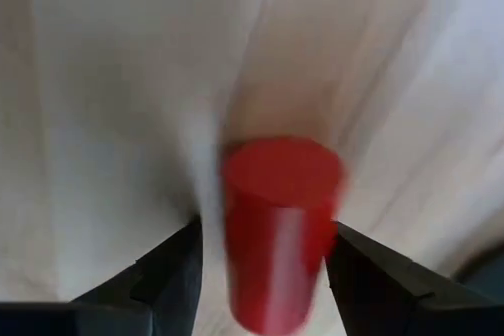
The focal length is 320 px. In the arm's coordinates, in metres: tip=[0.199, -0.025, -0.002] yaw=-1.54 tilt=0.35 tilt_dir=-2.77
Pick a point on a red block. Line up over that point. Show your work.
Red block: at (281, 230)
Where the gripper would land: (260, 237)
Gap right in the image ≈ 0.000 m
Gap up in the image ≈ 0.024 m
Image right, in the arm's axes = (cos(yaw), sin(yaw)) = (cos(-1.54), sin(-1.54)) = (0.031, -1.000)
Image up, in the arm's axes = (-sin(yaw), cos(yaw)) = (1.000, 0.031)
Move = gap right × image right + gap up × image up = 0.000 × (0.031, -1.000) + 0.024 × (1.000, 0.031) = (0.024, 0.001) m
New position = tip + move = (0.199, -0.025) + (0.024, 0.001) = (0.223, -0.024) m
Length of the move = √(0.024² + 0.001²) = 0.024 m
Lined up to begin with (within 0.02 m)? 0.024 ≥ 0.02, so no
